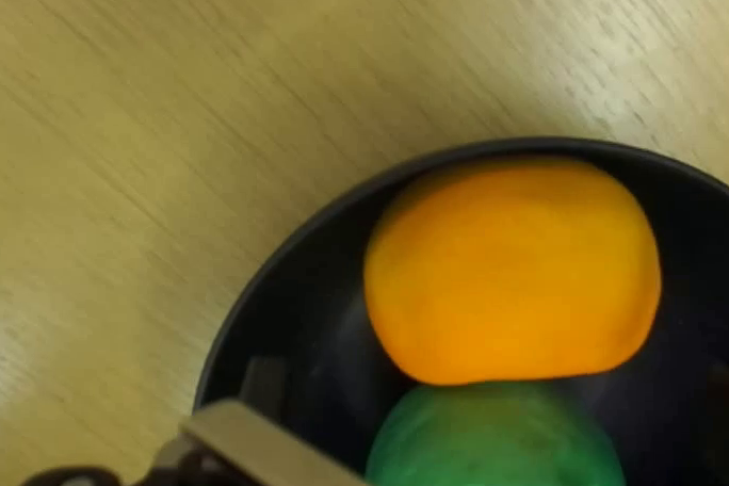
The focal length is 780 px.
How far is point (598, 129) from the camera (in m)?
0.24
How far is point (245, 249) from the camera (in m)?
0.26
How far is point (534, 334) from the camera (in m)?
0.20
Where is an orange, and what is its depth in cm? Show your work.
Pixel: (512, 269)
Edges: (365, 279), (658, 260)
Apparent size = √((658 − 365)² + (279 − 260)²) = 294 px
Physical size ≈ 7.8 cm
Depth = focal length × physical size / apparent size = 780 × 7.8 / 294 = 20.7 cm
